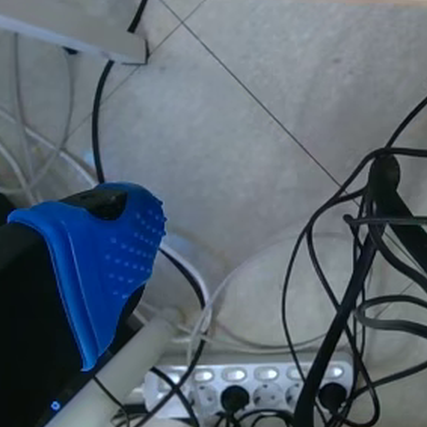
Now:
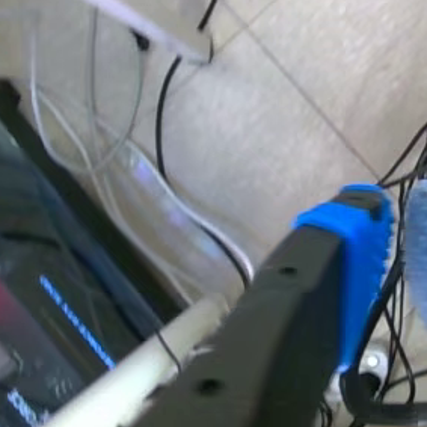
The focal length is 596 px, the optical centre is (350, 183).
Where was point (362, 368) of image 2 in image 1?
[326, 380]
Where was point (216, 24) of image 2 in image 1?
[150, 22]
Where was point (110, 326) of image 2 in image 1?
hidden
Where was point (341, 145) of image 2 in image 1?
[294, 147]
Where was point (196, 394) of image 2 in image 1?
on the gripper
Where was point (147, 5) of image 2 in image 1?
[57, 17]
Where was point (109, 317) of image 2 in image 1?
hidden
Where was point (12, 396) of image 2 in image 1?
out of view
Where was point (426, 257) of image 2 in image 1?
on the gripper
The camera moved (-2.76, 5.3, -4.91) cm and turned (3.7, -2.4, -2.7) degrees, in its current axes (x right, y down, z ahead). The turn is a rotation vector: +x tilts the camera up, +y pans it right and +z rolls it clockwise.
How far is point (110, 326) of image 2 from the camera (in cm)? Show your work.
Same point in image 1: hidden, so can't triangulate
Estimated depth ≈ 68.9 cm
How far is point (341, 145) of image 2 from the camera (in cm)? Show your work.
Same point in image 1: (294, 147)
Lens distortion: small
Without the rotation = (294, 147) rotated by (-3.7, 2.4, 2.7) degrees = (320, 184)
Disparity in y = 184 - 145 = 39 px
Pixels from centre = 184 - 183 = 1 px
Depth = (focal length · move down - pixels from centre · move ahead) / disparity = (596 · 5.3 - 1 · (-4.91)) / 39 = (3158.8 - (-4.91)) / 39 = 3163.71 / 39 = 81.1 cm
